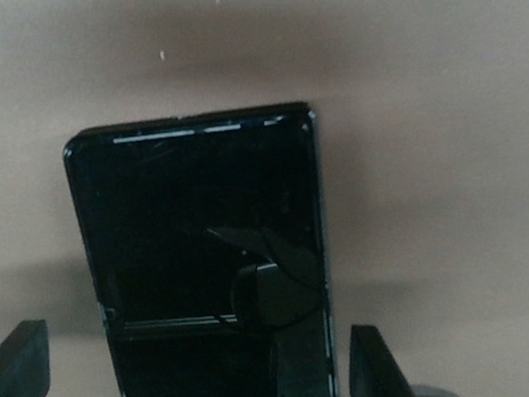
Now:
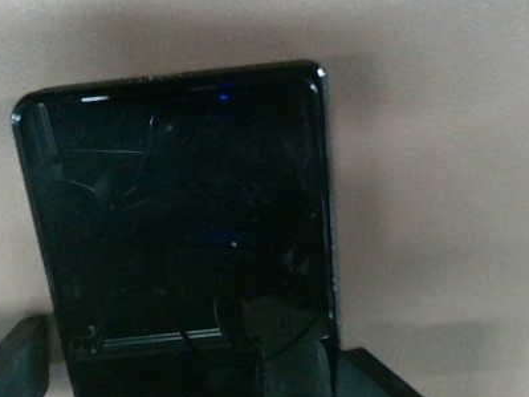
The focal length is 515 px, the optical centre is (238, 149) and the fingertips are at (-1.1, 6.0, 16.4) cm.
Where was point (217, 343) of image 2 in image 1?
[234, 329]
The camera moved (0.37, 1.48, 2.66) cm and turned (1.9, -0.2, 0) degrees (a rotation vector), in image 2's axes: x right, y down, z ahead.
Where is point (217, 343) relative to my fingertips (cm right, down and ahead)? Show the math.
Match in image 1: (234, 329)
Lens distortion: small, but the point shifts too little to triangulate reliably
Estimated depth ≈ 12.8 cm
Right of the camera = (x - centre x) * depth / focal length = (217 - 238) * 12.8 / 515 = -0.5 cm
Down from the camera = (y - centre y) * depth / focal length = (343 - 149) * 12.8 / 515 = 4.8 cm
From the fingertips = (right, down, depth) - fingertips = (-0.5, 4.8, 12.8) - (-1.1, 6.0, 16.4) = (0.6, -1.2, -3.6) cm
Would the fingertips close on that exact spot? maybe
